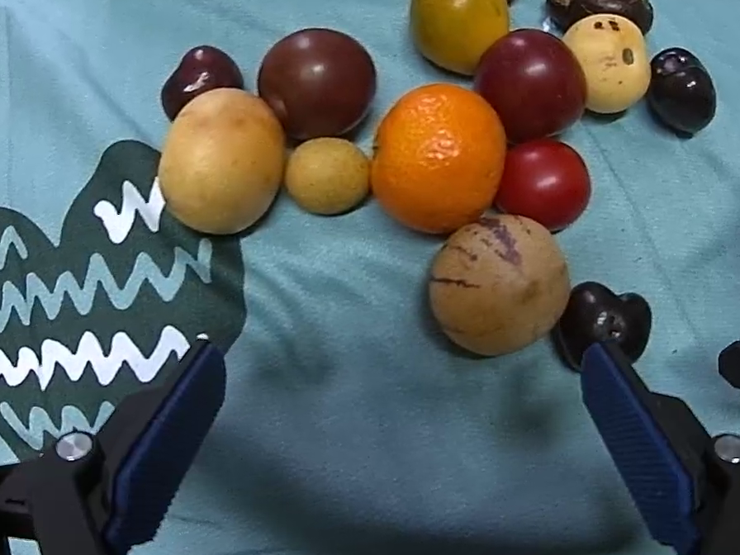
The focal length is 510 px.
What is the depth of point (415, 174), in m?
0.141
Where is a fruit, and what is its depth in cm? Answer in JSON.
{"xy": [439, 155], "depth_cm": 14.0}
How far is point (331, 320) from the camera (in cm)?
15.7
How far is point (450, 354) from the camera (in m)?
0.155
